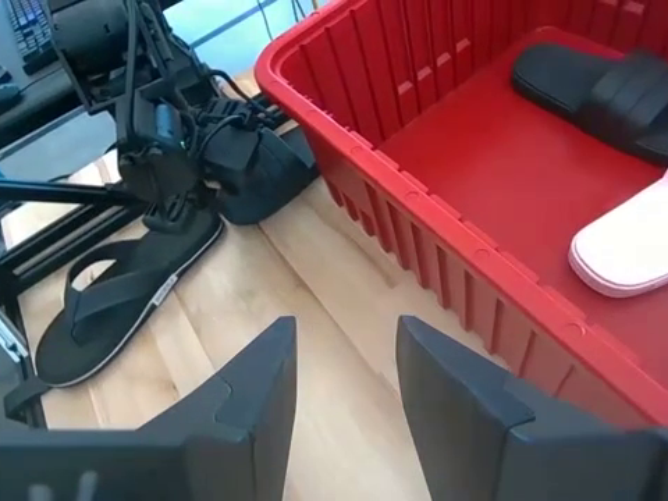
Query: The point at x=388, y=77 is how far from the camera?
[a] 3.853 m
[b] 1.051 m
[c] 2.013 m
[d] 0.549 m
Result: d
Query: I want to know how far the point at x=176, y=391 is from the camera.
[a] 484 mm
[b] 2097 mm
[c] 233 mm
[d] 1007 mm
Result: a
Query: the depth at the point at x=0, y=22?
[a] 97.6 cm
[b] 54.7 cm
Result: a
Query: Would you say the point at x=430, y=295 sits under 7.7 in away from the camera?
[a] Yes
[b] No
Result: b
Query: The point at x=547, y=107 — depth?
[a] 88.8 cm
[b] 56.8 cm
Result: b
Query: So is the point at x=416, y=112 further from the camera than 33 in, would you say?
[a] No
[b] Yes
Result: a
